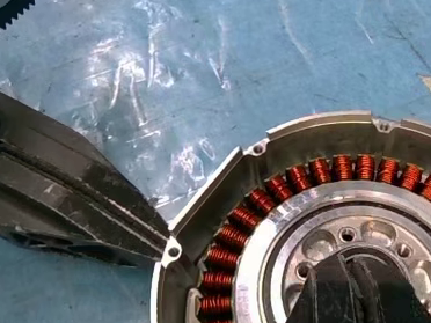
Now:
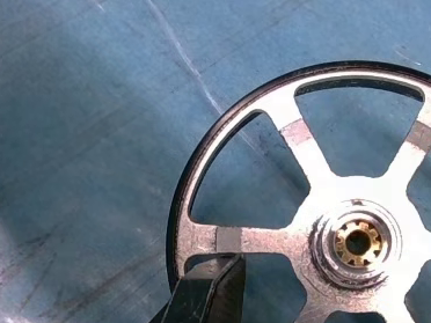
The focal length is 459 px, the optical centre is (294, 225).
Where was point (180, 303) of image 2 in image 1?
on the gripper
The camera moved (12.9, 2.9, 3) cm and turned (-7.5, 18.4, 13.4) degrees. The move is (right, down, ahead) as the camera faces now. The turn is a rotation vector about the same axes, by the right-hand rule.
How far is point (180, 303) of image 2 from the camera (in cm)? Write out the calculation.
In image 1: it moves with the camera, so can't triangulate
Depth ~ 7.4 cm
